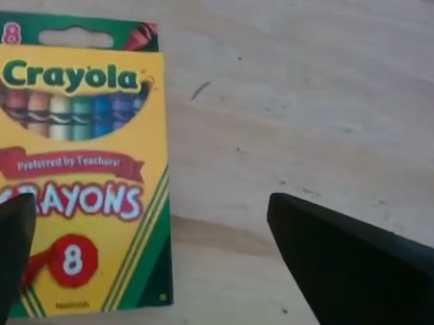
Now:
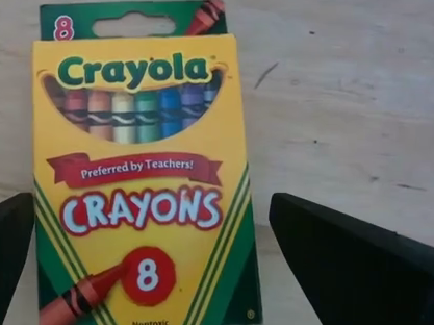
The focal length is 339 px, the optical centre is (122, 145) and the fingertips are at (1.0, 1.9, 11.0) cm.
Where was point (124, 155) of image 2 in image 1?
[58, 151]
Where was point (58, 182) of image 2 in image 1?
out of view
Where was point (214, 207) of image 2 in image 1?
[135, 201]
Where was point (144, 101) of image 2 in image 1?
[79, 104]
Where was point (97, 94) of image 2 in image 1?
[37, 94]
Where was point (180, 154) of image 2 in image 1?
[108, 153]
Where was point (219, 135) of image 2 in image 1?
[143, 139]
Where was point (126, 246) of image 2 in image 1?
[55, 233]
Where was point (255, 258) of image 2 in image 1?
[169, 247]
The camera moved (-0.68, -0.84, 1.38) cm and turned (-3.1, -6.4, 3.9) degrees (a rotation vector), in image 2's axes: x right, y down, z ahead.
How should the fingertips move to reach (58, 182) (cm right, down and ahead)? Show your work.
In image 1: out of view, so can't triangulate
Estimated depth ≈ 10.7 cm
Right of the camera = (x - centre x) · depth / focal length = (58 - 122) · 10.7 / 339 = -2.0 cm
Down from the camera = (y - centre y) · depth / focal length = (182 - 145) · 10.7 / 339 = 1.2 cm
Offset = (right, down, depth) - fingertips = (-2.0, 1.2, 10.7) - (1.0, 1.9, 11.0) = (-3.0, -0.7, -0.3) cm
Is that point where the fingertips would close? maybe
